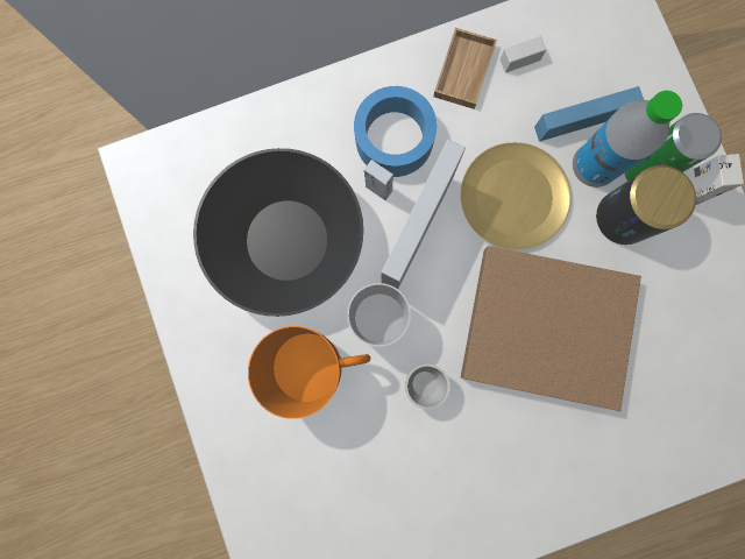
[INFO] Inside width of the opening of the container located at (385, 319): 0.07 m
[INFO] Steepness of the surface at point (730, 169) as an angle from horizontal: 0°
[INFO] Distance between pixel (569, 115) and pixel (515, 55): 0.11 m
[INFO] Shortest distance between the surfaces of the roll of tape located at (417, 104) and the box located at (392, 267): 0.02 m
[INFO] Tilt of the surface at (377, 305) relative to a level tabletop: 0°
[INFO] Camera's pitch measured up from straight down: 7°
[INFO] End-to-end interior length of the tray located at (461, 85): 0.09 m
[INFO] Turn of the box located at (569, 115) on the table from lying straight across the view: 17°
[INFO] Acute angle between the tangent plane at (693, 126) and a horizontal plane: 0°
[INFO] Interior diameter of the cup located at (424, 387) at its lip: 0.05 m
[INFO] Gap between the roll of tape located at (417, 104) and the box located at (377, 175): 0.01 m
